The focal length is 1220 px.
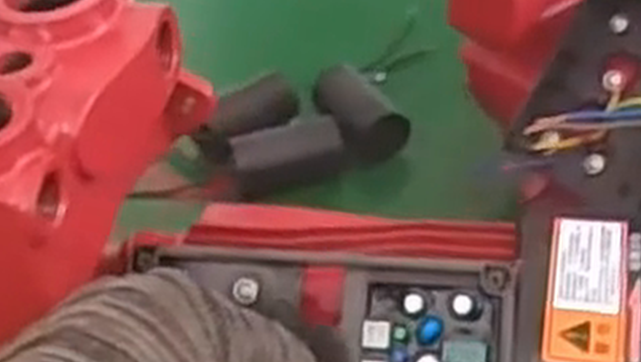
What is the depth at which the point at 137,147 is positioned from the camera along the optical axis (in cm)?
41.5

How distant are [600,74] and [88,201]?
23.6cm

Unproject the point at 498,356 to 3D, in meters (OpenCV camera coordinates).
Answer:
(0.054, 0.053, 0.374)

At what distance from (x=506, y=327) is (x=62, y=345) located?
137 millimetres

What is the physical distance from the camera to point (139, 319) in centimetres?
31.6

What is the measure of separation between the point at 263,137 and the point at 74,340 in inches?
13.11

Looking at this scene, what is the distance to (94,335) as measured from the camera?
1.022 ft

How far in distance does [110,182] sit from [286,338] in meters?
0.091

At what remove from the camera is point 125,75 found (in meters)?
0.395

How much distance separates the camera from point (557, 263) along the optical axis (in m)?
0.400

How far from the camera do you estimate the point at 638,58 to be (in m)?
0.505

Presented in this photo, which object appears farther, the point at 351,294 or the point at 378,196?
the point at 378,196

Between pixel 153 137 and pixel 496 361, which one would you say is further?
pixel 153 137

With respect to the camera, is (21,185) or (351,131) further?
(351,131)

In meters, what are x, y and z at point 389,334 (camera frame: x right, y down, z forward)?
(0.022, 0.048, 0.384)

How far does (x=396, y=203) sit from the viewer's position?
67.6cm

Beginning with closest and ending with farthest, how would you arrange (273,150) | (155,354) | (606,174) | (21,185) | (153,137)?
(155,354)
(21,185)
(153,137)
(606,174)
(273,150)

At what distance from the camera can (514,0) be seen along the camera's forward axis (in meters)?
0.500

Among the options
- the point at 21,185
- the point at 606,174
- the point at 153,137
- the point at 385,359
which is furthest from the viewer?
the point at 606,174

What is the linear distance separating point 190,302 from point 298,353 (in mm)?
47

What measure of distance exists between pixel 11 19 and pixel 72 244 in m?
0.076

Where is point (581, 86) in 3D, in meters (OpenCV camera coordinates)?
(0.112, -0.040, 0.520)

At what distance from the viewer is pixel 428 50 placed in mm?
712
